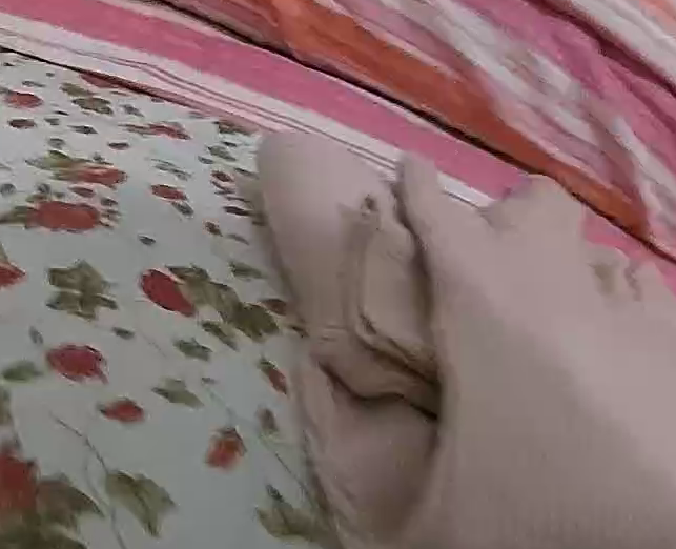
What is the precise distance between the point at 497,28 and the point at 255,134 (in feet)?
0.57

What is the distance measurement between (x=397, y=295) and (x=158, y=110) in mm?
187

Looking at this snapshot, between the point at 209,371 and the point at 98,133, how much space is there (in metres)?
0.15

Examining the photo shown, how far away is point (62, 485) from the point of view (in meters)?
0.11

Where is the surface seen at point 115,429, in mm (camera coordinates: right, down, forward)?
(-48, 30, 128)

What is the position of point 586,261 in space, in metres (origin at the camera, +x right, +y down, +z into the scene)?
(0.117, -0.010, 0.294)

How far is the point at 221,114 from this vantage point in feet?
1.08

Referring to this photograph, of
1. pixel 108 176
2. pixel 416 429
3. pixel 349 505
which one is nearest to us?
pixel 349 505

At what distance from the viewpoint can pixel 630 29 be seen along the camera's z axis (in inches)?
15.26

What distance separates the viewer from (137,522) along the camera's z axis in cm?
11.1

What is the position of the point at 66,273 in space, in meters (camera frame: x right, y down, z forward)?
(-0.074, -0.004, 0.168)

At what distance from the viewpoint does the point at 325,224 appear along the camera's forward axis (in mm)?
215

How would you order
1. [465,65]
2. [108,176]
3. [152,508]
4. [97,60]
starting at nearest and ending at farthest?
1. [152,508]
2. [108,176]
3. [97,60]
4. [465,65]

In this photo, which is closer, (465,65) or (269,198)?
(269,198)

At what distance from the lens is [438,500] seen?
12.5 cm

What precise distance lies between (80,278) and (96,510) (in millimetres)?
77

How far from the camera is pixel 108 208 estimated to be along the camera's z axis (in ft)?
0.68

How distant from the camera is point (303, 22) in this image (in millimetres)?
392

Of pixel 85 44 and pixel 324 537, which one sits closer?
pixel 324 537

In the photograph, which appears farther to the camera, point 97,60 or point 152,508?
point 97,60

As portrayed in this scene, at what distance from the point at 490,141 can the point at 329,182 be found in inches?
8.97

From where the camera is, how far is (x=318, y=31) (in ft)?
1.30

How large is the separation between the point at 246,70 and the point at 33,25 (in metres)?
0.13
